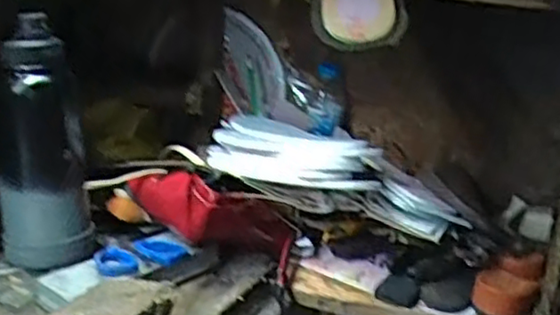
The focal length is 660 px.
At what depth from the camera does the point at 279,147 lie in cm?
79.3

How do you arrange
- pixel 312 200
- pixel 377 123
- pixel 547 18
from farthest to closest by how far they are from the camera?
pixel 377 123
pixel 312 200
pixel 547 18

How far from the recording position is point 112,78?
101.4 cm

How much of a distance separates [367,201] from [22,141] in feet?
1.216

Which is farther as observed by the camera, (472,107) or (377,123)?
(377,123)

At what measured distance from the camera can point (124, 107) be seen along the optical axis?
101.3 centimetres

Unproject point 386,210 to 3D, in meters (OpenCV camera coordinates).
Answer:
(0.117, 0.058, 0.723)

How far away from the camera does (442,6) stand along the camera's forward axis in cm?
65.3

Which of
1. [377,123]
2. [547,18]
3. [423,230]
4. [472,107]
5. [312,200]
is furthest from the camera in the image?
[377,123]

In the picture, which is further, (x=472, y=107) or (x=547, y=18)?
(x=472, y=107)

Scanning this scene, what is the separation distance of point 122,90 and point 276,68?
0.239 m

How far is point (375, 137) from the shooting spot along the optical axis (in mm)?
997

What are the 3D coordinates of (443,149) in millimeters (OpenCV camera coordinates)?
(239, -12, 961)

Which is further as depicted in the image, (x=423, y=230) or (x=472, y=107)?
(x=472, y=107)

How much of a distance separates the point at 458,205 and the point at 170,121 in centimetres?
47.7

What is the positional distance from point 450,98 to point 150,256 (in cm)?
43.8

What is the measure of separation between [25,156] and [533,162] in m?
0.670

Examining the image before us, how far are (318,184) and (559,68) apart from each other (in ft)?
0.993

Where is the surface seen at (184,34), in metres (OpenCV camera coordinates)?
(-0.144, -0.187, 1.017)

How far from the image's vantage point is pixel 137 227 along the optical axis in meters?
0.766

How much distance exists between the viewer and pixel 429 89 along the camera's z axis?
0.848 metres

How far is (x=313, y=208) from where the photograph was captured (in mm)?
785

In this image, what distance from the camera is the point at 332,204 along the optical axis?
0.777 m
